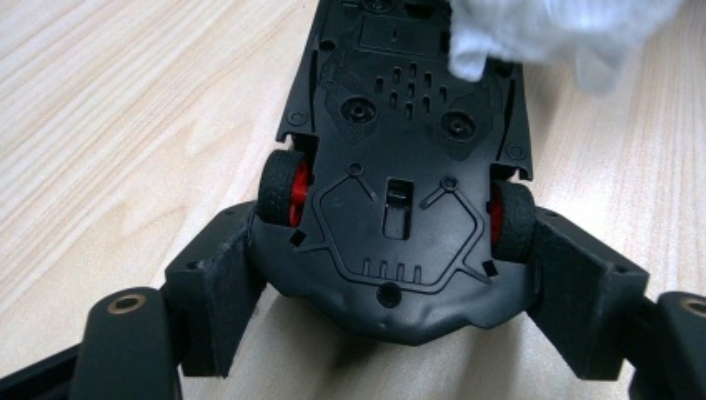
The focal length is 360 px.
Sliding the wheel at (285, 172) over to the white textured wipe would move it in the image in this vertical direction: up.
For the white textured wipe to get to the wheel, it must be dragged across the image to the left.
